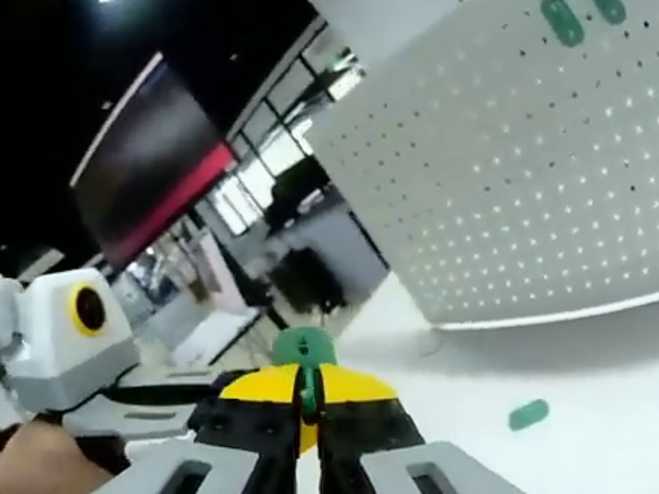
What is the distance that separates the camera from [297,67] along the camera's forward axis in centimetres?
380.5

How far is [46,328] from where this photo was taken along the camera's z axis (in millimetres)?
98

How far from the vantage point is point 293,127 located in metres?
4.45

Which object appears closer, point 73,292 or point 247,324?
point 73,292

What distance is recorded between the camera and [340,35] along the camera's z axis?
2493 millimetres

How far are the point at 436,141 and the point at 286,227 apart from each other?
2.74m

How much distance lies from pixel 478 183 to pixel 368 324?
419 millimetres

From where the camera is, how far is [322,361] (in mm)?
120

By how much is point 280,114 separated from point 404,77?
460.2cm

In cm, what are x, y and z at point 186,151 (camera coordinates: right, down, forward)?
(-31.9, -21.0, 64.3)

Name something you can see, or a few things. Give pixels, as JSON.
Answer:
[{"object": "hook assembly", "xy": [304, 364]}]

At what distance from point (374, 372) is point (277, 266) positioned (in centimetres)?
232.4

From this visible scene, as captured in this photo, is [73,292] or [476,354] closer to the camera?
[73,292]

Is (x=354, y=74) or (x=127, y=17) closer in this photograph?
(x=127, y=17)

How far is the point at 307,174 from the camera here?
302.4cm

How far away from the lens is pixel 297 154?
4.74 m

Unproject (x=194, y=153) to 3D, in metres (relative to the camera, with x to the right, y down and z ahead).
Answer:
(-0.299, -0.204, 0.642)

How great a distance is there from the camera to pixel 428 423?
34.5cm
